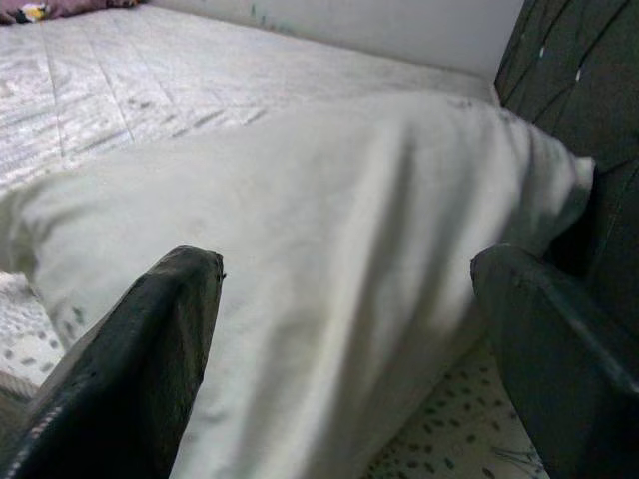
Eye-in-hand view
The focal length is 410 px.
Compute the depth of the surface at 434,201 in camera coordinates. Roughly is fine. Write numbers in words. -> twenty-eight centimetres
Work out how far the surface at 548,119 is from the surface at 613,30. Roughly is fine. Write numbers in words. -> fifteen centimetres
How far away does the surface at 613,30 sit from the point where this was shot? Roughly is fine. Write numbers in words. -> fifty-three centimetres
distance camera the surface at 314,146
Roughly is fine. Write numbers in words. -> thirty centimetres
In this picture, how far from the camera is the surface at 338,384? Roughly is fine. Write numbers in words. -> seventeen centimetres
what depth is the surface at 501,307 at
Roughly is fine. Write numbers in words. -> nine centimetres
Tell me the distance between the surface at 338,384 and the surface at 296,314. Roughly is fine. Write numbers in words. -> four centimetres
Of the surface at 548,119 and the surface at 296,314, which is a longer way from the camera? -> the surface at 548,119
